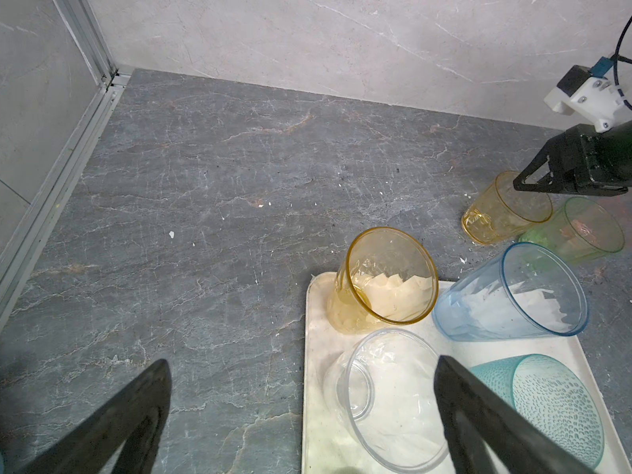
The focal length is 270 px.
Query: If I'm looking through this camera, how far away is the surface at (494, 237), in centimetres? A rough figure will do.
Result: ~42 cm
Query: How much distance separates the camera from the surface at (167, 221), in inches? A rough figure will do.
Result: ~14 in
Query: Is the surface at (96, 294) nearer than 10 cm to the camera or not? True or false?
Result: false
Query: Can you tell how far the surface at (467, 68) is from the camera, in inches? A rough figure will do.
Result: ~21 in
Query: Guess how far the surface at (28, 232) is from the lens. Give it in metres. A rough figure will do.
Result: ~0.35 m
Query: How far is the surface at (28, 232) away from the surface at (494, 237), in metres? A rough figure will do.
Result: ~0.68 m
